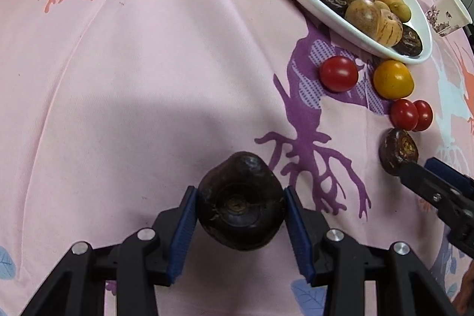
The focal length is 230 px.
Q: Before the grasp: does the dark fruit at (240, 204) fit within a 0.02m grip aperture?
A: nope
